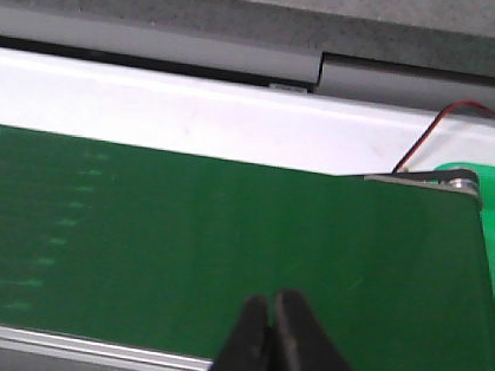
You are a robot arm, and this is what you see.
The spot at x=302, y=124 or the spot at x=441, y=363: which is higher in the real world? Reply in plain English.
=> It's the spot at x=441, y=363.
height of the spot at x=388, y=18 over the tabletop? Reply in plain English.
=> Its height is 9.3 centimetres.
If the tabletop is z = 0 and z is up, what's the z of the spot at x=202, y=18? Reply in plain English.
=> Its height is 7.1 centimetres.
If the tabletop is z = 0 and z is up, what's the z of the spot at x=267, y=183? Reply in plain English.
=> It's 6.9 centimetres up.
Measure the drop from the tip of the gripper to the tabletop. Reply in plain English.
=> The drop is 23.5 centimetres.
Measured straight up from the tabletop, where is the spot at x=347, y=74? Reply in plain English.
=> Its height is 2.2 centimetres.
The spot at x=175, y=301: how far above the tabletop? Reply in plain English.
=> It's 6.8 centimetres up.
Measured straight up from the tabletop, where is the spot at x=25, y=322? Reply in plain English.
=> It's 6.8 centimetres up.
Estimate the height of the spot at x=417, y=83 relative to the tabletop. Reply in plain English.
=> It's 2.5 centimetres up.
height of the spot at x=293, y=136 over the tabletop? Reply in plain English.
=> It's 0.0 centimetres up.
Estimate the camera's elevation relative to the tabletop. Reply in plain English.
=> The camera is at 33.9 centimetres.
